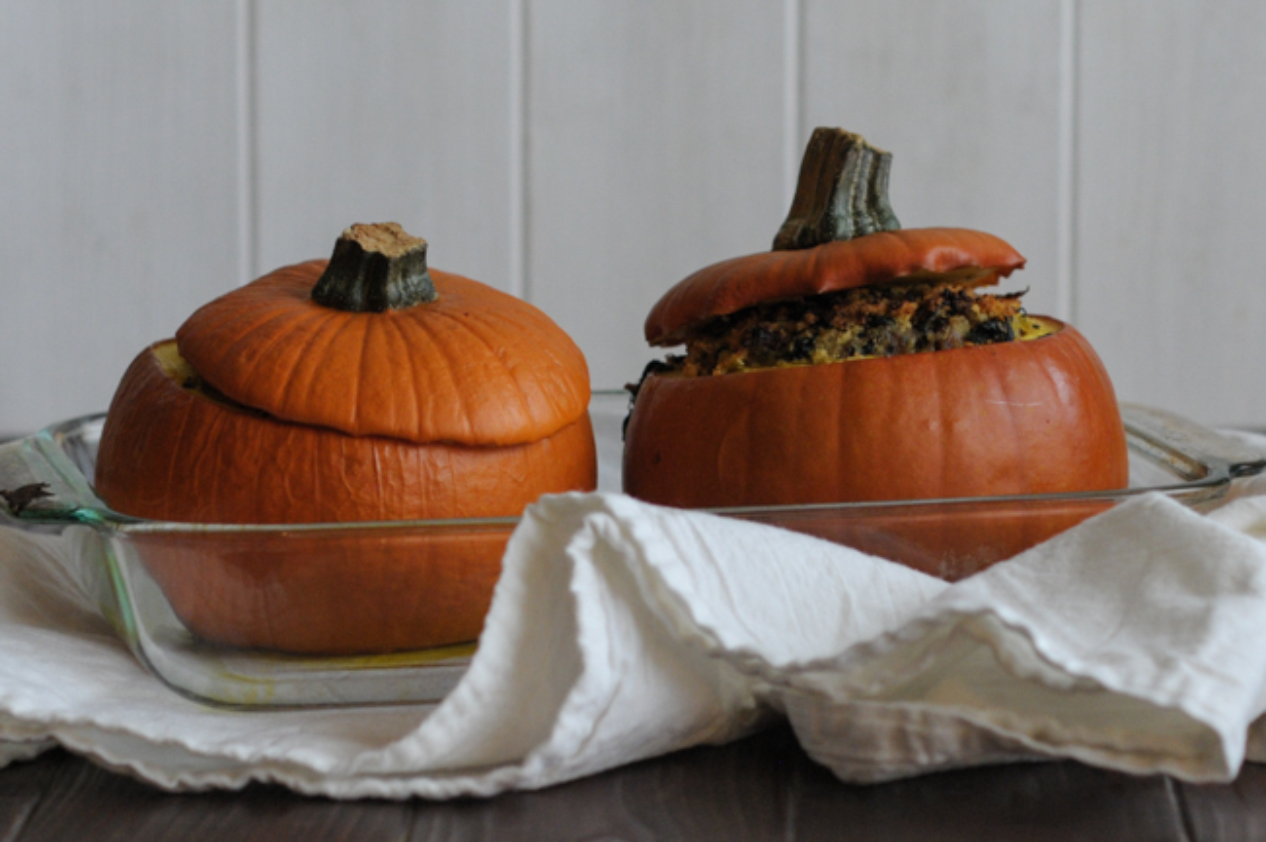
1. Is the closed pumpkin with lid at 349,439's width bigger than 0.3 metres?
No.
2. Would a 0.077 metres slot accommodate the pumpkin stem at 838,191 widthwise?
Yes.
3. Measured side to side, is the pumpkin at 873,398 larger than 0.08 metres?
Yes.
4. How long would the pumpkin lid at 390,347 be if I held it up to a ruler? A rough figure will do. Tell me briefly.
Around 0.12 metres, longest side.
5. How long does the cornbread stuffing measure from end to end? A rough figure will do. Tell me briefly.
Somewhere around 0.12 metres.
